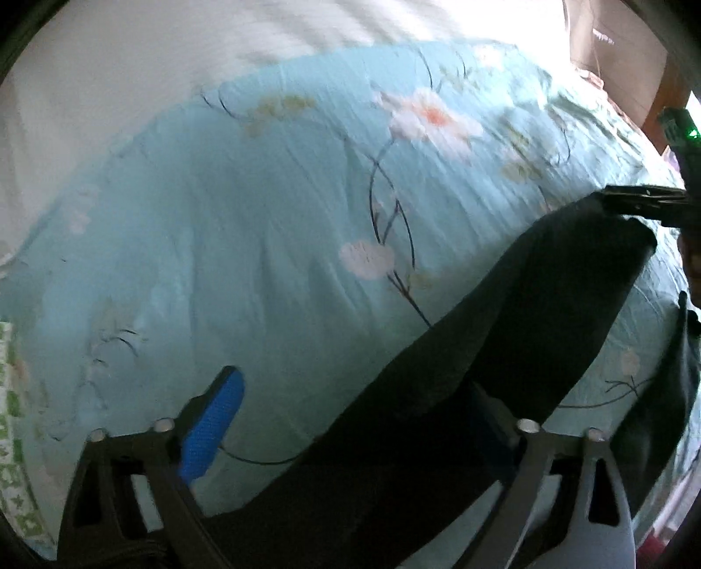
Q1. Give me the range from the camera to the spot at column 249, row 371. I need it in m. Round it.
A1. 0.15 metres, roughly.

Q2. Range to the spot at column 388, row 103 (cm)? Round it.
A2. Estimated at 23 centimetres.

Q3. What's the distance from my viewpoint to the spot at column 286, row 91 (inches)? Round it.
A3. About 9 inches.

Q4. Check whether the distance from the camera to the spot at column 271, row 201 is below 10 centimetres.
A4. Nope

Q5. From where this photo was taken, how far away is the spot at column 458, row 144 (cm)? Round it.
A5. Maybe 22 centimetres.

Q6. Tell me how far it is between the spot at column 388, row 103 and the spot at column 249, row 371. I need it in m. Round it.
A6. Straight line: 0.28 metres.

